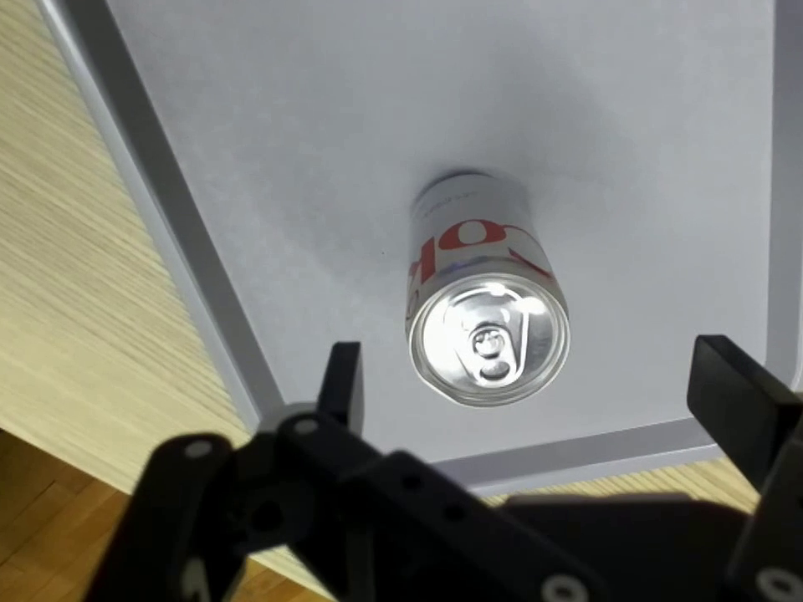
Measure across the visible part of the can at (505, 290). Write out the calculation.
Real span ~ 5.1 cm
Edge pixels: (408, 290), (560, 290)
Span in pixels = 560 - 408 = 152 px
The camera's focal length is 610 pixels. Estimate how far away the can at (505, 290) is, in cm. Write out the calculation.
Depth = focal length * real span / span in pixels = 610 * 5.1 / 152 = 20.5 cm
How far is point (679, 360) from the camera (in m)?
0.333
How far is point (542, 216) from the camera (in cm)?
29.3
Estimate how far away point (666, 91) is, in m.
0.264
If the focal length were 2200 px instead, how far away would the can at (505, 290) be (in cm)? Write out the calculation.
Depth = focal length * real span / span in pixels = 2200 * 5.1 / 152 = 73.8 cm
